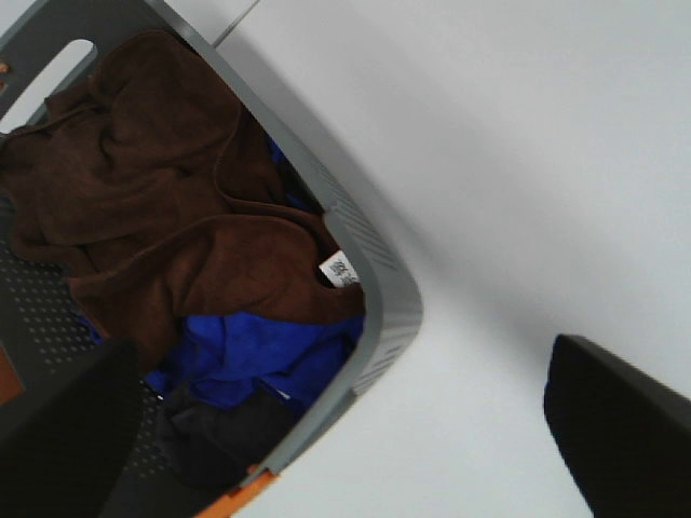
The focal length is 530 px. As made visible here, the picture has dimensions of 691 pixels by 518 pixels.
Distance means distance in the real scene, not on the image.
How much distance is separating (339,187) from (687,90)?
0.287 m

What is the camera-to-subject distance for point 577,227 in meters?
0.427

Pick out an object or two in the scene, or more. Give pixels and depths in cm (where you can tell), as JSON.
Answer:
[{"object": "blue cloth", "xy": [259, 350], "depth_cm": 42.3}, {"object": "towel", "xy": [163, 206], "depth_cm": 44.6}, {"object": "dark cloth", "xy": [216, 432], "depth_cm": 42.6}, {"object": "grey perforated basket", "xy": [379, 280]}]

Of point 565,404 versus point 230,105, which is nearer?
point 565,404

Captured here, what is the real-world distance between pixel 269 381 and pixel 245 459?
0.065 metres

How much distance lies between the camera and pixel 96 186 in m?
0.437

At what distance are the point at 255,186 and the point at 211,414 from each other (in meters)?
0.189

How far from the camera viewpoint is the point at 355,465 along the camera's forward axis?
46.3cm

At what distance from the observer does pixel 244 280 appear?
0.422 metres

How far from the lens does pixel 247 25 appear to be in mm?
570

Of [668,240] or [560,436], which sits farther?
[668,240]

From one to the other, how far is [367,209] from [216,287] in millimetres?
154

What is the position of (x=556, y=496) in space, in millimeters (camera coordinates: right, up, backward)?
(161, -197, -406)

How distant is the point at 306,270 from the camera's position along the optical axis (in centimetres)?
40.5

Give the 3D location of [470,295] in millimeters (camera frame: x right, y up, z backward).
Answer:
(107, -50, -448)

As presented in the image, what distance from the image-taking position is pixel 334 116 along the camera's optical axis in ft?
1.698

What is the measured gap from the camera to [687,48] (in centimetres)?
42.0
